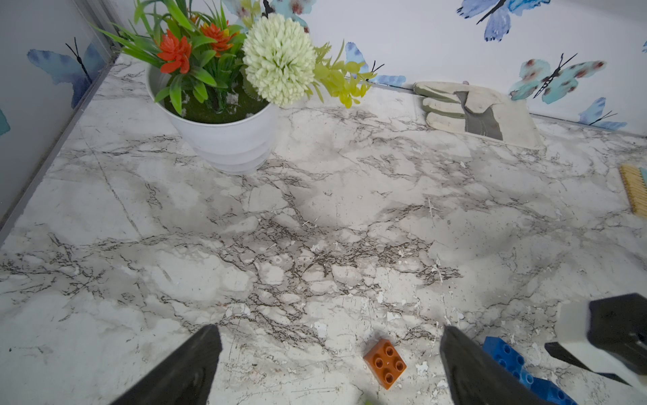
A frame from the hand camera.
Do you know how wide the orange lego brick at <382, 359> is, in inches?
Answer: 1.3 in.
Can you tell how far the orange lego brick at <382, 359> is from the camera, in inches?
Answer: 9.5 in.
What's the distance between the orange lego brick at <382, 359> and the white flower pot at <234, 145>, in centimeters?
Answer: 26.5 cm.
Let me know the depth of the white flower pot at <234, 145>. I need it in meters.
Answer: 0.240 m.
